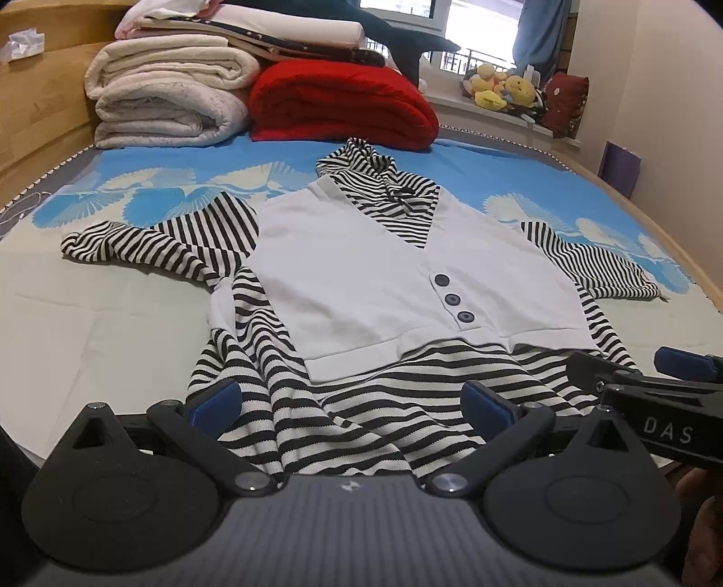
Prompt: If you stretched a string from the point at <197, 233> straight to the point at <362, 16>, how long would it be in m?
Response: 0.978

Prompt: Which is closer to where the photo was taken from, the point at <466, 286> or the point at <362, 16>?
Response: point at <466, 286>

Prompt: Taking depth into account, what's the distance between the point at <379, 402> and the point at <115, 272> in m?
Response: 0.398

